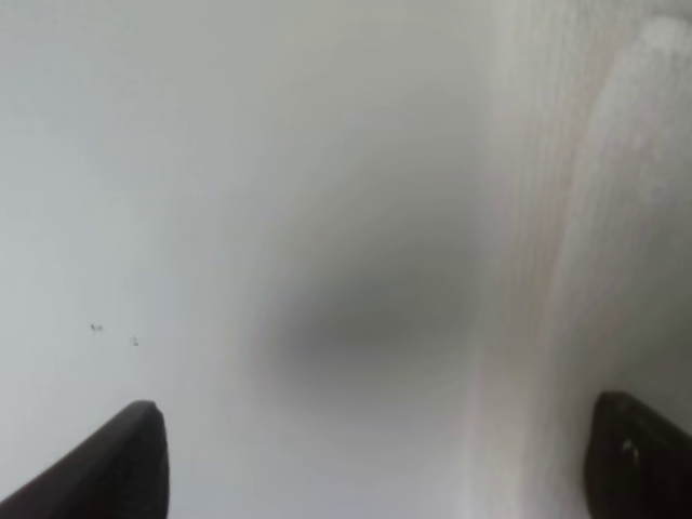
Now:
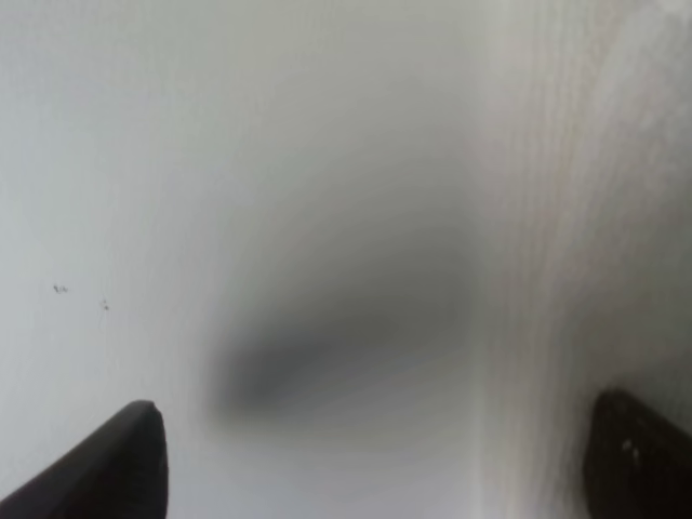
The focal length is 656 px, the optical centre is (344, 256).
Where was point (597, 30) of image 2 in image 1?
[562, 111]
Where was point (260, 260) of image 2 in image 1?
[273, 302]
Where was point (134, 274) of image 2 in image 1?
[163, 314]
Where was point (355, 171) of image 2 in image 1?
[357, 226]
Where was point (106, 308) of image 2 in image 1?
[137, 344]
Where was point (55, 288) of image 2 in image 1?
[92, 326]
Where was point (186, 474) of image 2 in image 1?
[203, 495]
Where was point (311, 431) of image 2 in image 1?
[317, 457]
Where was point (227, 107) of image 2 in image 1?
[248, 171]
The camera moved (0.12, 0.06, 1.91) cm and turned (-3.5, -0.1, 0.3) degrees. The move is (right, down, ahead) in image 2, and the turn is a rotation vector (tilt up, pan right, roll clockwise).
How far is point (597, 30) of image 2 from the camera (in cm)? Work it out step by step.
Match in image 1: (562, 111)
Lens distortion: small
Without the rotation = (562, 111) rotated by (3.5, 0.1, -0.3) degrees = (566, 67)
Shift in y = 67 - 30 = 37 px
Pixels from centre = 67 - 256 = -189 px
Depth = (focal length · move down - pixels from centre · move ahead) / shift = (656 · 0.06 - (-189) · 1.91) / 37 = (39.36 - (-360.99)) / 37 = 400.35 / 37 = 10.8 cm
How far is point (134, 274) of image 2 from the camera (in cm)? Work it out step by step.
Match in image 1: (163, 314)
Lens distortion: small
Without the rotation = (163, 314) rotated by (3.5, 0.1, -0.3) degrees = (165, 275)
Shift in x = 165 - 134 = 31 px
Pixels from centre = 165 - 344 = -179 px
Depth = (focal length · move right - pixels from centre · move ahead) / shift = (656 · 0.12 - (-179) · 1.91) / 31 = (78.72 - (-341.89)) / 31 = 420.61 / 31 = 13.6 cm
